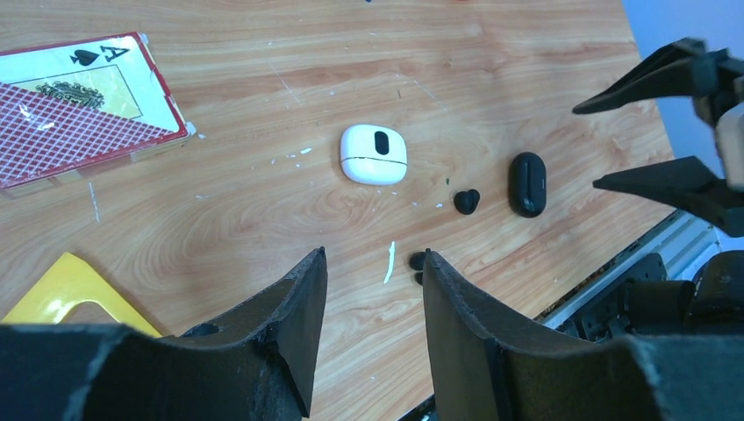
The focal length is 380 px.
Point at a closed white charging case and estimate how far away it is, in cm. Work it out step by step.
Location: (375, 154)
Endpoints: (340, 154), (407, 154)
Size in pixels = 407 - 340 = 67 px
Physical size: about 5.2 cm
Distance = focal length * physical size / size in pixels = 380 * 5.2 / 67 = 29.5 cm
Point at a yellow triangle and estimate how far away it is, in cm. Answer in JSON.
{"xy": [61, 285], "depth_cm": 18.5}
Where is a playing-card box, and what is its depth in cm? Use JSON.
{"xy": [79, 110], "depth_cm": 19.6}
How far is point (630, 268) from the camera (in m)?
0.46
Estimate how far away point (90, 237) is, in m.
0.21
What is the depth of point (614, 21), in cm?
55.5
